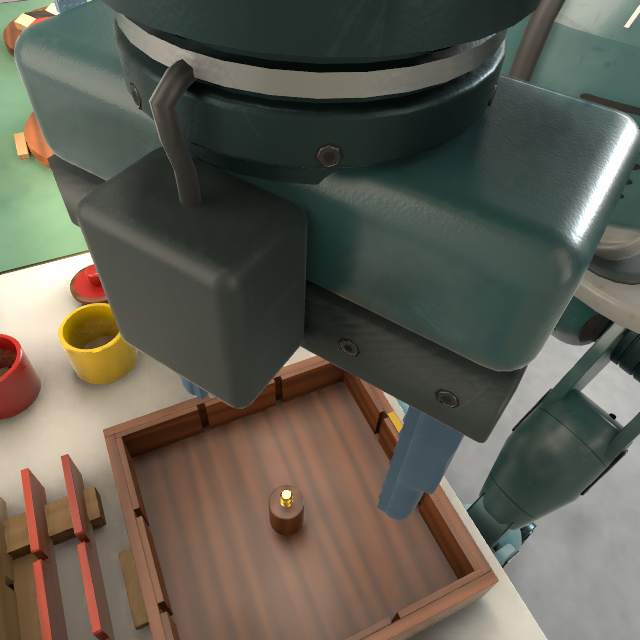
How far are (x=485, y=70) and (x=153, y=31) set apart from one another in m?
0.047

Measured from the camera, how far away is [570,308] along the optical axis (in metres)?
0.674

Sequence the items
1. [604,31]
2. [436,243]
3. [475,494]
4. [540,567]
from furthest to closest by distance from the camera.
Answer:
[475,494]
[540,567]
[604,31]
[436,243]

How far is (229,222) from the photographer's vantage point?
83 millimetres

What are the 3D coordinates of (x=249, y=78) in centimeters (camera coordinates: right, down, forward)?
(-0.9, -3.0, 7.0)

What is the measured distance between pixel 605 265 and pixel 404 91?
2.092 ft

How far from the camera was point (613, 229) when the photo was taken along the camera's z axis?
469 mm

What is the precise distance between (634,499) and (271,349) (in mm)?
1433

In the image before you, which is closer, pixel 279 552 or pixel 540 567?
pixel 279 552

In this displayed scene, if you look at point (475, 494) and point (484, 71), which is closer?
point (484, 71)

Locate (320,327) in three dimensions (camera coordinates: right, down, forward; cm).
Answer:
(0.0, 0.1, 10.9)

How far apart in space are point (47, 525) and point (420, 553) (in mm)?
255

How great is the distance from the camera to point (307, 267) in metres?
0.097

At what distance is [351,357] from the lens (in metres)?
0.109

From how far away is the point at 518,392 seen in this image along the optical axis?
56.77 inches

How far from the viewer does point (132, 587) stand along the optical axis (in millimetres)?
362

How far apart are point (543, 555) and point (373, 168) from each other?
1.301 m

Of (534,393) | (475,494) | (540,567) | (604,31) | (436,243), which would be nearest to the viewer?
(436,243)

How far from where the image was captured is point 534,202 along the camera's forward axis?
77 millimetres

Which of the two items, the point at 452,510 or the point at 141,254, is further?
the point at 452,510

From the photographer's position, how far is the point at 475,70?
0.080 meters

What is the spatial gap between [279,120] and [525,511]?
0.731 meters

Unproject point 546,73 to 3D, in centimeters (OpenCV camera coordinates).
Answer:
(14.9, -16.2, 36.5)
